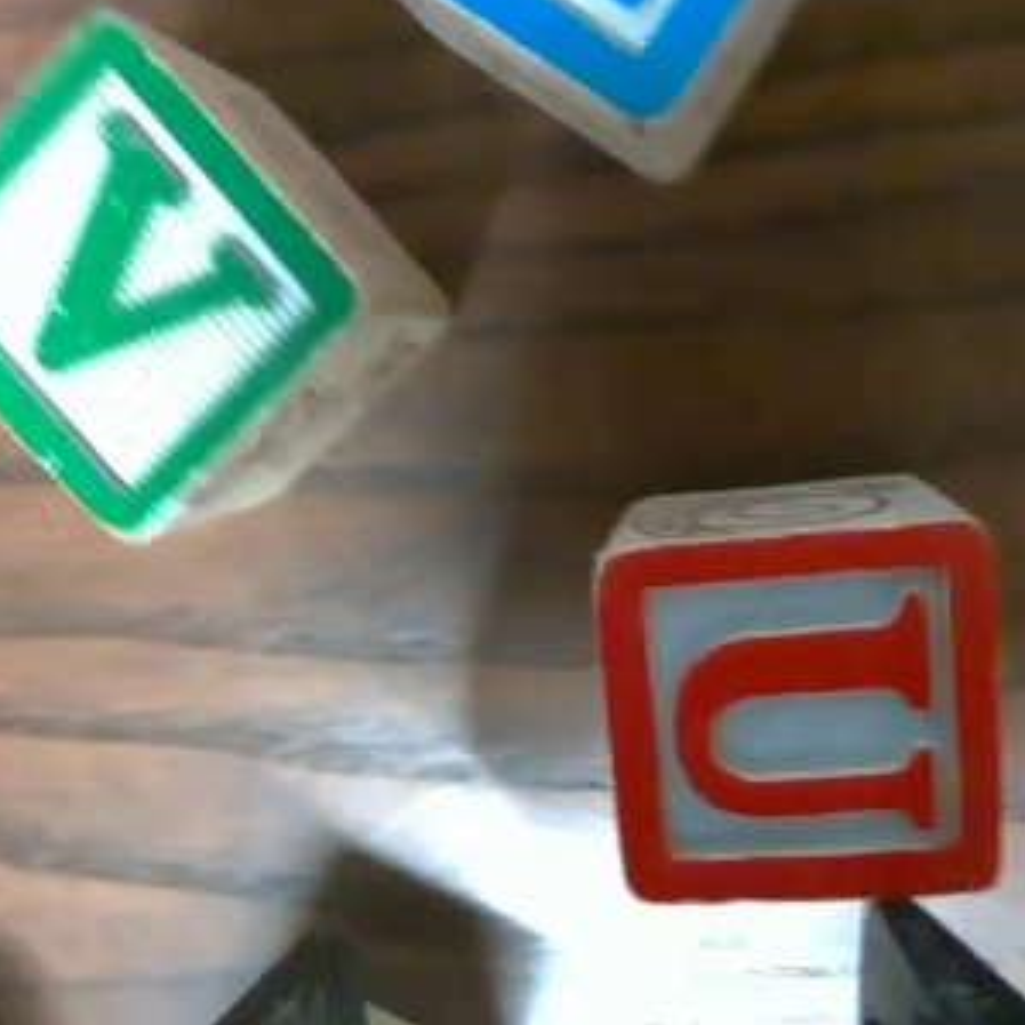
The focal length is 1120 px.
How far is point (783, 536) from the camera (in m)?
0.084
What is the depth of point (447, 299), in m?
0.112
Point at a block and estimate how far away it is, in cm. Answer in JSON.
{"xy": [790, 598], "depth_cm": 8.4}
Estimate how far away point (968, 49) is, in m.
0.102
